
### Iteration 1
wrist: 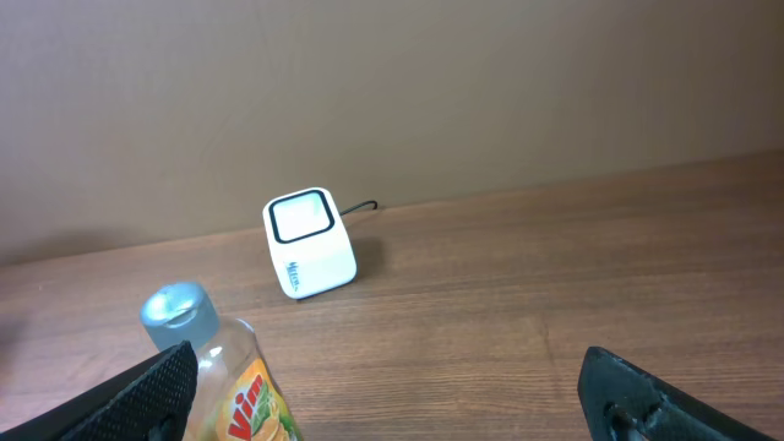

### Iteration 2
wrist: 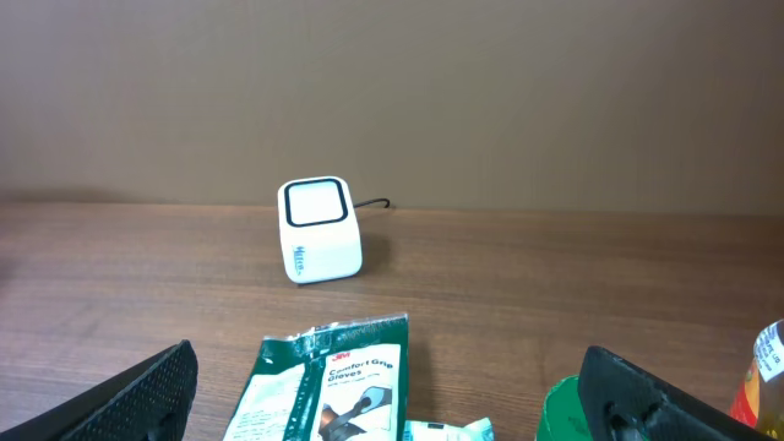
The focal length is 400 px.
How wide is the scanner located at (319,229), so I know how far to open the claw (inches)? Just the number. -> 3.5
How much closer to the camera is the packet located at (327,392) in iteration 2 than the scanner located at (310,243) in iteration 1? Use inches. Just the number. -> 6.6
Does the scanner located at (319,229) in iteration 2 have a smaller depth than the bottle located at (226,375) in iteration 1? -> no
